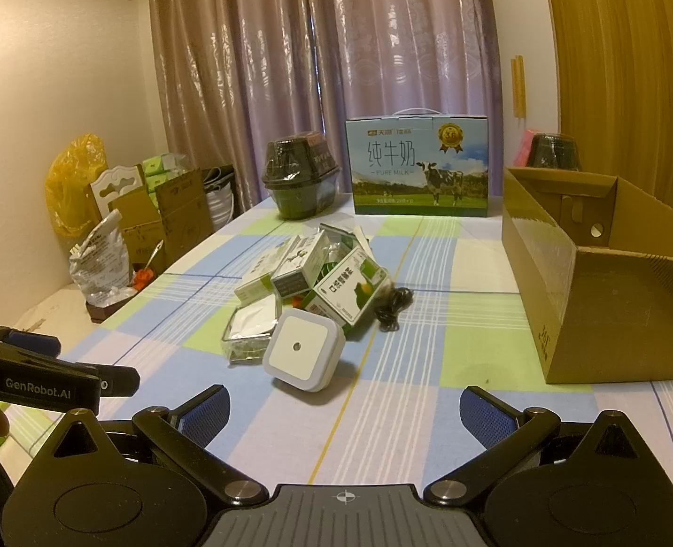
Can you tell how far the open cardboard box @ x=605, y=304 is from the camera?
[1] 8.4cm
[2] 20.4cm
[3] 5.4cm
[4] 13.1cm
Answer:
2
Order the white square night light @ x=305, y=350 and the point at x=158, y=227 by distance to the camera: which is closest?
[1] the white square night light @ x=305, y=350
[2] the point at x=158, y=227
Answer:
1
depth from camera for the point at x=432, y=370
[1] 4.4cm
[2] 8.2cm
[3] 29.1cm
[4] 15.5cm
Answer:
3
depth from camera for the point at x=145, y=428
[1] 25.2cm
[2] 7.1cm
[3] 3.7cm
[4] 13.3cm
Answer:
2
